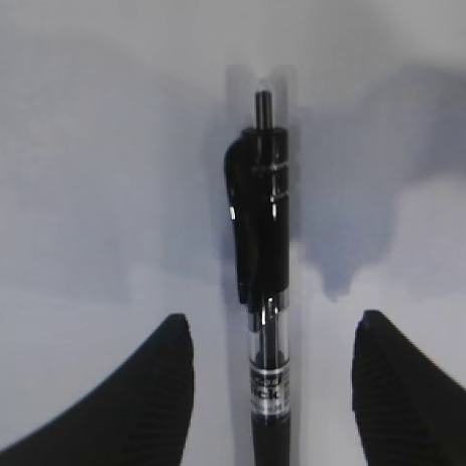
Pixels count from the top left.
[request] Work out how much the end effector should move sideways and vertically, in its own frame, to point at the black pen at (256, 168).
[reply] left: 0.3 centimetres and up: 3.5 centimetres
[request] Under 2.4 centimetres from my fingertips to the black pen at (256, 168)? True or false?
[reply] false
